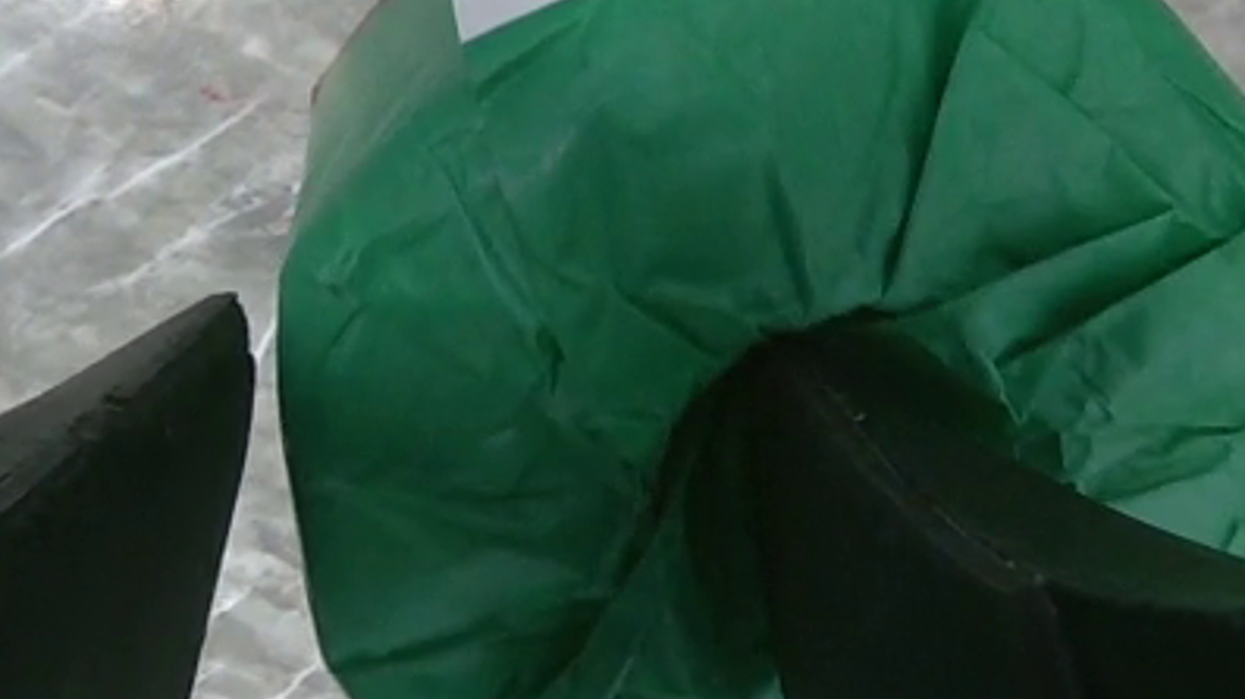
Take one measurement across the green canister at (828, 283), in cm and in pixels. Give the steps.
True size ≈ 10.3 cm
Opposite edges: (310, 610), (1201, 48)
Apparent size = √((1201 − 310)² + (610 − 48)²) = 1053 px
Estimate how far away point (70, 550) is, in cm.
9.0
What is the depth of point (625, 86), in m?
0.107
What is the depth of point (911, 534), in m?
0.079
